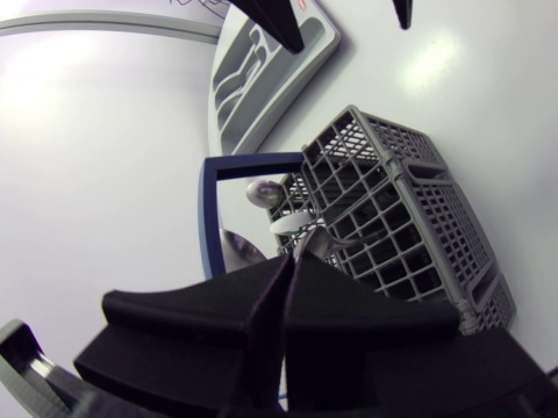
- What is the distance between the camera and the surface at (179, 200)? Measure in centimetres.
- 72.8 cm
- Answer this for the image: the surface at (476, 41) closer to the camera than the surface at (154, 87)?
- yes
- Depth of the surface at (200, 268) from the viewer? Measure in centimetres.
- 66.8 cm
- Which one is closer to the lens, the surface at (413, 33) or the surface at (99, 232), in this image?
- the surface at (413, 33)
- If I'm looking through this camera, how far away is the surface at (258, 95)? Measure in centimetres.
- 47.3 cm
- Find the real distance, not the image one, between the surface at (476, 41) and the surface at (179, 200). Measure in centimetres.
- 75.4 cm
